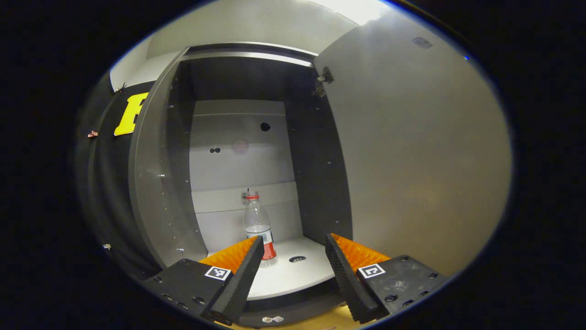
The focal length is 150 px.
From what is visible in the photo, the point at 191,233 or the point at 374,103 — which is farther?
the point at 191,233

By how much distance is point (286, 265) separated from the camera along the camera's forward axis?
289 millimetres

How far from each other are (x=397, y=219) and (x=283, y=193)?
0.37m

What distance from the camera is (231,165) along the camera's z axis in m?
0.45

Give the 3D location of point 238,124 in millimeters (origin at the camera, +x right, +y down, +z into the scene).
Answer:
(-190, -169, 478)

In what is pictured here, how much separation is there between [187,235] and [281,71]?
0.54 meters

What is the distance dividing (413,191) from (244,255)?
8.64 inches

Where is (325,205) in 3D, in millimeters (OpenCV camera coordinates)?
(85, 111, 356)

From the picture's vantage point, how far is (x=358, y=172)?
0.25 meters

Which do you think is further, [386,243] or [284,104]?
[284,104]

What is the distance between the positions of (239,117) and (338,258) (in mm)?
536

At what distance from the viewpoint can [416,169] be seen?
0.14m

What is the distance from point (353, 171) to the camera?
0.26 metres

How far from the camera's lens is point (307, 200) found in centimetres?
44.0

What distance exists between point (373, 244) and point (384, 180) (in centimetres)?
14.2

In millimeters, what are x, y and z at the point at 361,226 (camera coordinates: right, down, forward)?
(136, 132, 240)

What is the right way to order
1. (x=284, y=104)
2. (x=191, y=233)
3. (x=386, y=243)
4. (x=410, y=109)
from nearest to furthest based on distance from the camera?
(x=410, y=109) < (x=386, y=243) < (x=191, y=233) < (x=284, y=104)

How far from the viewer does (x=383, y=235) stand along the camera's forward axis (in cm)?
19.0

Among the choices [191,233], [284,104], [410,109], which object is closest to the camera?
[410,109]

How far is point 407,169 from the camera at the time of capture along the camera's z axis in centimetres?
15.6

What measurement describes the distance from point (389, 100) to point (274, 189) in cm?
42.6

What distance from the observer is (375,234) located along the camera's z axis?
207mm

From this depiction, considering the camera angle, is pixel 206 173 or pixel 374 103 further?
pixel 206 173
